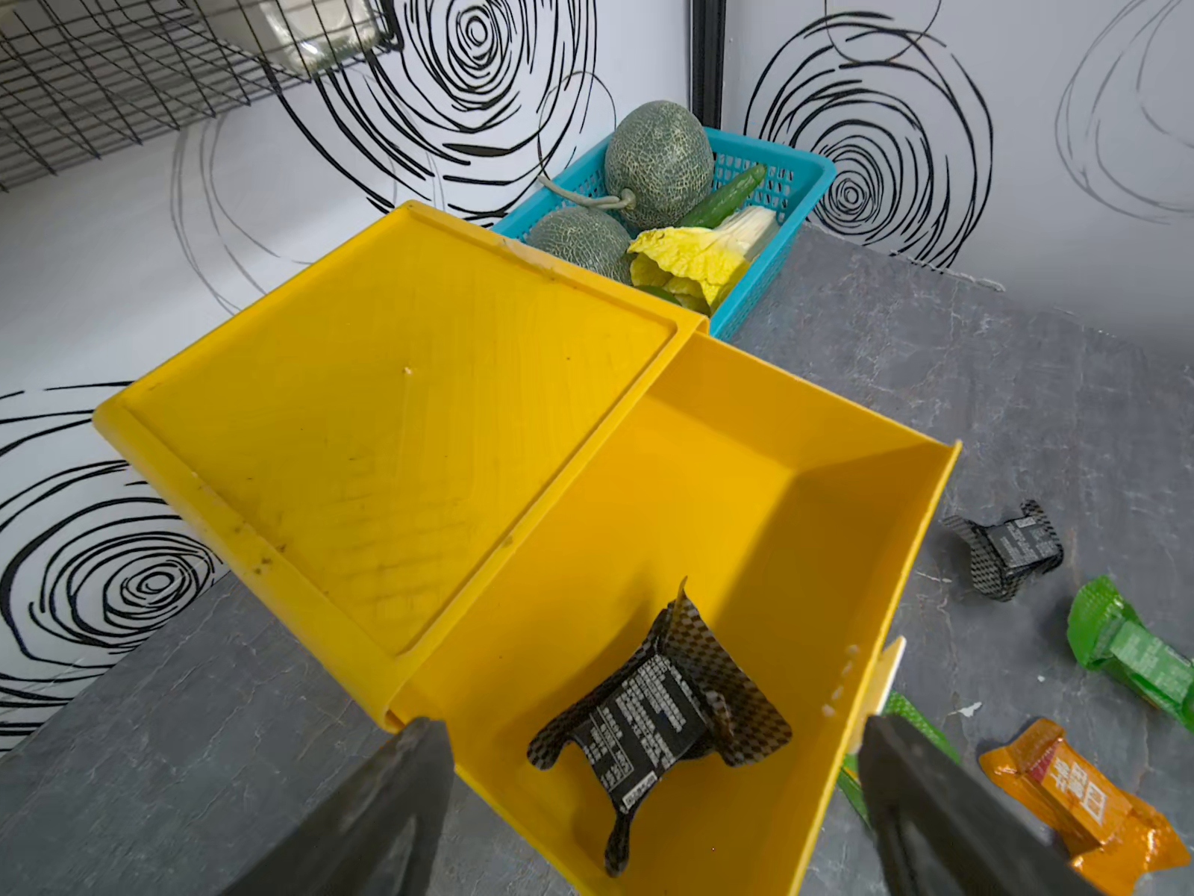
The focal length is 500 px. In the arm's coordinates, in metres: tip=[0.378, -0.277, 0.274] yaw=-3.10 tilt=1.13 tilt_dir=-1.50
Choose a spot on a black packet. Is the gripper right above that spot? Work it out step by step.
Black packet: pixel (658, 717)
Going straight down, the gripper lands at: (668, 800)
Offset right in the image ≈ -0.003 m
Offset up in the image ≈ 0.022 m
Image right, in the arm's axes = (cos(yaw), sin(yaw)) = (cos(-3.10), sin(-3.10)) = (-0.999, -0.042)
Image up, in the arm's axes = (-sin(yaw), cos(yaw)) = (0.042, -0.999)
Move = offset right × image right + offset up × image up = -0.003 × (-0.999, -0.042) + 0.022 × (0.042, -0.999) = (0.004, -0.022) m
Goal = tip + move = (0.378, -0.277) + (0.004, -0.022) = (0.382, -0.299) m
Length of the move = √(0.004² + (-0.022)²) = 0.022 m
Lined up (within 0.02 m)? 0.022 ≥ 0.02, so no
